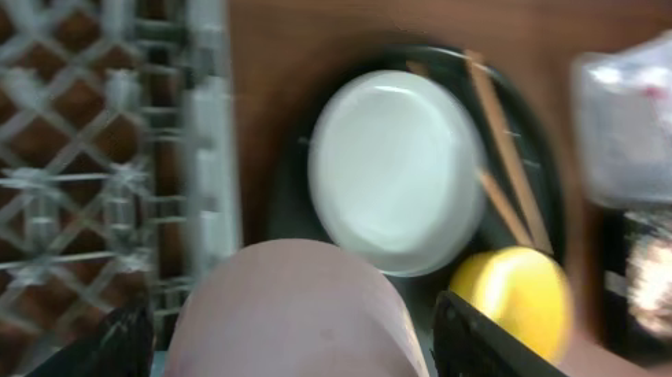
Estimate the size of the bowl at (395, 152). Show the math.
Real size ~ 18.6 cm
Opposite edges: (397, 71), (397, 274)
Apparent size = 274 - 71 = 203 px
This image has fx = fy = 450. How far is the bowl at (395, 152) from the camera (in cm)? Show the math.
Distance = focal length * real size / apparent size = 450 * 18.6 / 203 = 41.2 cm
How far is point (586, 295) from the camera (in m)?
0.528
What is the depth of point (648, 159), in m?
0.480
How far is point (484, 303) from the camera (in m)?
0.427
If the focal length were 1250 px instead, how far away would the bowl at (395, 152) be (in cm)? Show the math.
Distance = focal length * real size / apparent size = 1250 * 18.6 / 203 = 114.5 cm
